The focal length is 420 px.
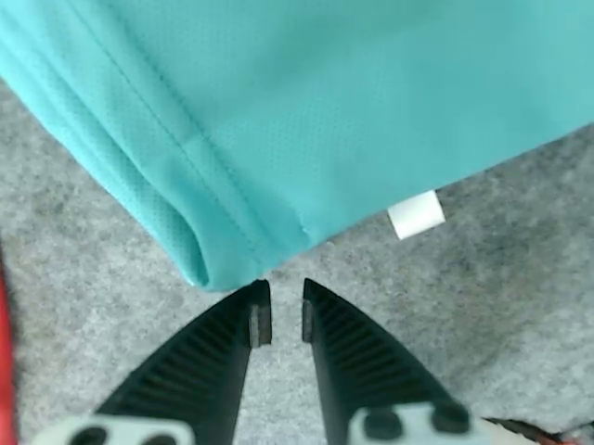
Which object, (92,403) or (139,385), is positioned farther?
(92,403)

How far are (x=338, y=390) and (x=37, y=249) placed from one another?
9.1 cm

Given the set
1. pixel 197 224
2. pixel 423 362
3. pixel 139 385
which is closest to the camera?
pixel 139 385

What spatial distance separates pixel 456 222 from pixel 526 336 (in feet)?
0.236

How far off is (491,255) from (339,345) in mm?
71

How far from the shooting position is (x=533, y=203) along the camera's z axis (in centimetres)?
12.7

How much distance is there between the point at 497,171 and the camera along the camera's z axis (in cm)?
11.9

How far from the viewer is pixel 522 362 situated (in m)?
0.175

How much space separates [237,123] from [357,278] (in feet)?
0.217

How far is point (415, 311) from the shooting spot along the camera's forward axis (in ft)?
0.503

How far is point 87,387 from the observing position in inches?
5.90

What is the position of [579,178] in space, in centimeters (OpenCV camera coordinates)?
(8.4, -1.2, 12.2)

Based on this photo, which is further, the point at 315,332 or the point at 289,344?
the point at 289,344

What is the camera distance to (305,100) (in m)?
0.108

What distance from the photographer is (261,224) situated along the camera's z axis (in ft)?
0.408

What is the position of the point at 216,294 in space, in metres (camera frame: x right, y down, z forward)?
(-0.023, 0.025, 0.139)

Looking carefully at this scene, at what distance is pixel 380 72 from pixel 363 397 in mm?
76

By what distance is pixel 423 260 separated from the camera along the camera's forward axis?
0.139m

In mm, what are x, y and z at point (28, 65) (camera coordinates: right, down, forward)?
(-58, -35, 95)

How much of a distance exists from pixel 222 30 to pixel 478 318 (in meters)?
0.133

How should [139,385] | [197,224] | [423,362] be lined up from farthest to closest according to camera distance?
[423,362]
[197,224]
[139,385]

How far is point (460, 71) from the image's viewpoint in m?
0.107
